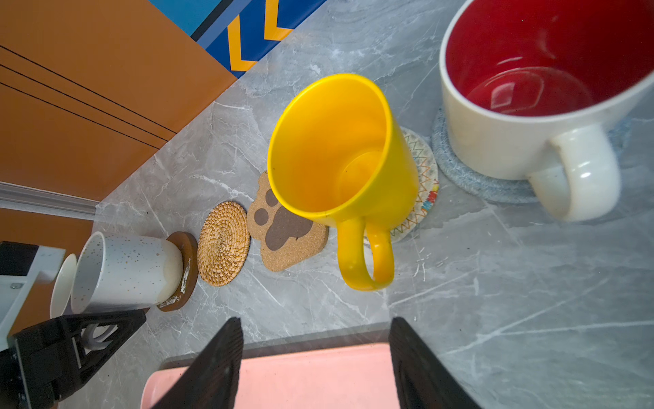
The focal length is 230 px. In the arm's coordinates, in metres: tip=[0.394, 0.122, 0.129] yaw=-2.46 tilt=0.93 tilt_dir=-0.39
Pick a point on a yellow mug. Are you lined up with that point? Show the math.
Yellow mug: at (341, 165)
Spot straight below the gripper: (393, 303)
Offset right in the image ≈ -0.026 m
Offset up in the image ≈ 0.110 m
Image right, in the arm's axes = (cos(yaw), sin(yaw)) = (cos(-2.46), sin(-2.46)) = (-0.777, -0.630)
Image up, in the arm's axes = (-sin(yaw), cos(yaw)) = (0.630, -0.777)
Move = offset right · image right + offset up · image up = -0.026 · (-0.777, -0.630) + 0.110 · (0.630, -0.777) = (0.090, -0.069) m
New position = tip + move = (0.394, 0.122) + (0.090, -0.069) = (0.484, 0.053) m
Distance to move = √(0.090² + (-0.069)²) = 0.113 m
Lined up (within 0.02 m)? 0.113 ≥ 0.02, so no
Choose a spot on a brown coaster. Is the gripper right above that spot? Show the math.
Brown coaster: at (294, 239)
Spot straight below the gripper: (393, 303)
Offset right in the image ≈ -0.098 m
Offset up in the image ≈ 0.056 m
Image right, in the arm's axes = (cos(yaw), sin(yaw)) = (cos(-2.46), sin(-2.46)) = (-0.777, -0.630)
Image up, in the arm's axes = (-sin(yaw), cos(yaw)) = (0.630, -0.777)
Move = offset right · image right + offset up · image up = -0.098 · (-0.777, -0.630) + 0.056 · (0.630, -0.777) = (0.111, 0.018) m
New position = tip + move = (0.394, 0.122) + (0.111, 0.018) = (0.505, 0.140) m
Distance to move = √(0.111² + 0.018²) = 0.112 m
Lined up (within 0.02 m)? 0.112 ≥ 0.02, so no
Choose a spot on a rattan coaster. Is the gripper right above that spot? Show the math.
Rattan coaster: at (223, 246)
Spot straight below the gripper: (393, 303)
Offset right in the image ≈ -0.217 m
Offset up in the image ≈ 0.058 m
Image right, in the arm's axes = (cos(yaw), sin(yaw)) = (cos(-2.46), sin(-2.46)) = (-0.777, -0.630)
Image up, in the arm's axes = (-sin(yaw), cos(yaw)) = (0.630, -0.777)
Move = offset right · image right + offset up · image up = -0.217 · (-0.777, -0.630) + 0.058 · (0.630, -0.777) = (0.205, 0.092) m
New position = tip + move = (0.394, 0.122) + (0.205, 0.092) = (0.599, 0.214) m
Distance to move = √(0.205² + 0.092²) = 0.225 m
Lined up (within 0.02 m)? 0.225 ≥ 0.02, so no
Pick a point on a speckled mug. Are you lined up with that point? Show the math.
Speckled mug: at (128, 276)
Spot straight below the gripper: (393, 303)
Offset right in the image ≈ -0.282 m
Offset up in the image ≈ 0.022 m
Image right, in the arm's axes = (cos(yaw), sin(yaw)) = (cos(-2.46), sin(-2.46)) = (-0.777, -0.630)
Image up, in the arm's axes = (-sin(yaw), cos(yaw)) = (0.630, -0.777)
Move = offset right · image right + offset up · image up = -0.282 · (-0.777, -0.630) + 0.022 · (0.630, -0.777) = (0.233, 0.161) m
New position = tip + move = (0.394, 0.122) + (0.233, 0.161) = (0.627, 0.283) m
Distance to move = √(0.233² + 0.161²) = 0.283 m
Lined up (within 0.02 m)? 0.283 ≥ 0.02, so no
